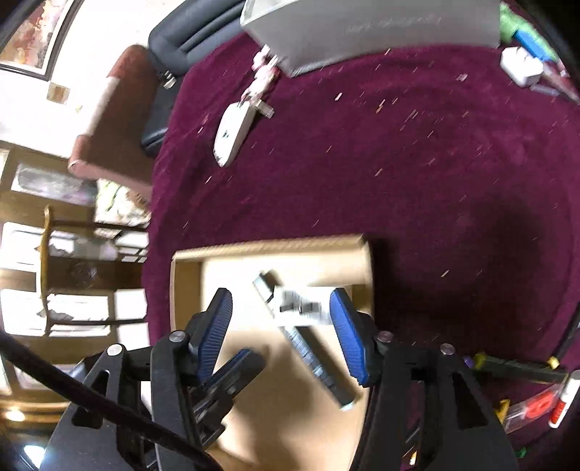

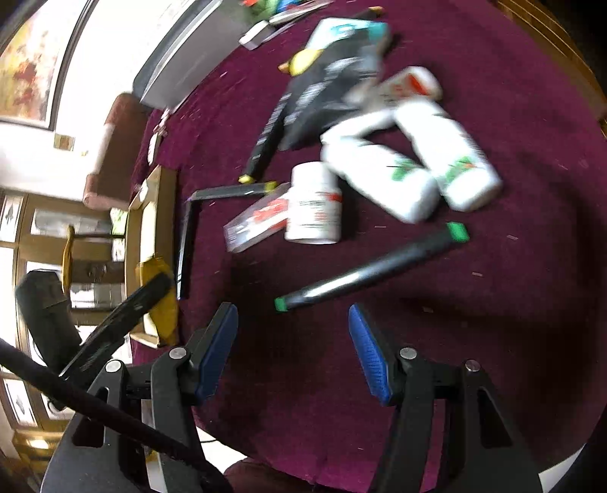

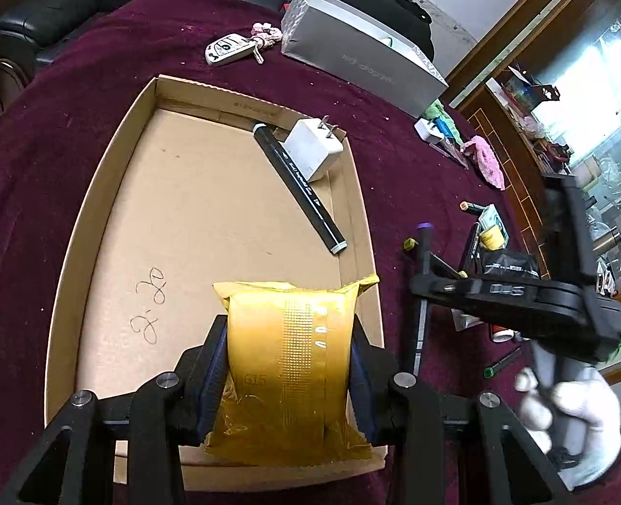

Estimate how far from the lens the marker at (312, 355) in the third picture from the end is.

Somewhere near 15.4 cm.

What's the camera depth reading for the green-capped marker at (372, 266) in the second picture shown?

The green-capped marker at (372, 266) in the second picture shown sits about 14.8 cm away.

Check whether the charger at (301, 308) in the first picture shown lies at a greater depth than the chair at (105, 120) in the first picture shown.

No.

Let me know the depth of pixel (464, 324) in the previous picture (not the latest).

Depth: 10.9 cm.

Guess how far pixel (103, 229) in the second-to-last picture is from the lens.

Estimated at 248.0 cm.

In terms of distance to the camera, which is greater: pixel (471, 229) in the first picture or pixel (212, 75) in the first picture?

pixel (212, 75) in the first picture

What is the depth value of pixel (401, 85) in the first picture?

About 15.1 cm from the camera.

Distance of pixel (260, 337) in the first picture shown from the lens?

Close to 19.7 cm.

